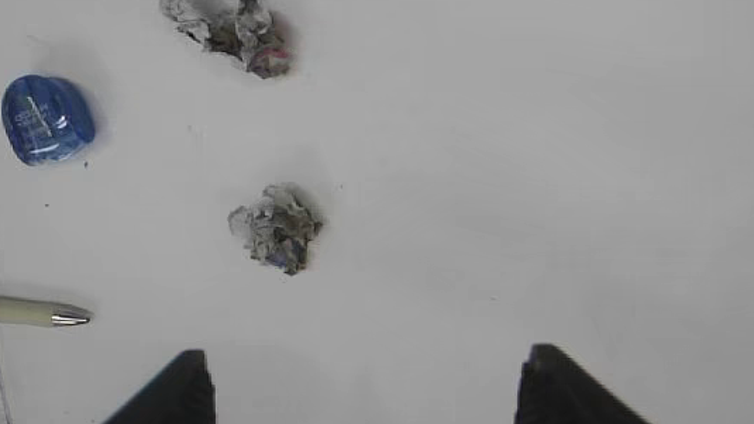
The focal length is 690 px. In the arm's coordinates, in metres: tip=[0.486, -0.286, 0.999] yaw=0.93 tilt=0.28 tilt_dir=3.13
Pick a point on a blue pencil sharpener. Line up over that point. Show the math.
Blue pencil sharpener: pixel (47, 119)
Where the gripper would land: (427, 188)
Offset right in the picture: about -0.179 m
Offset up in the picture: about 0.031 m
Picture right, in the arm's axes = (cos(yaw), sin(yaw)) = (cos(0.93), sin(0.93)) = (0.598, 0.802)
Picture up, in the arm's axes = (-sin(yaw), cos(yaw)) = (-0.802, 0.598)
Move = offset right * picture right + offset up * picture up = -0.179 * (0.598, 0.802) + 0.031 * (-0.802, 0.598) = (-0.132, -0.125) m
Target = tip + move = (0.486, -0.286) + (-0.132, -0.125) = (0.354, -0.411) m
Length of the move = sqrt((-0.132)^2 + (-0.125)^2) = 0.182 m
Lined up already (within 0.02 m)? 0.182 >= 0.02, so no
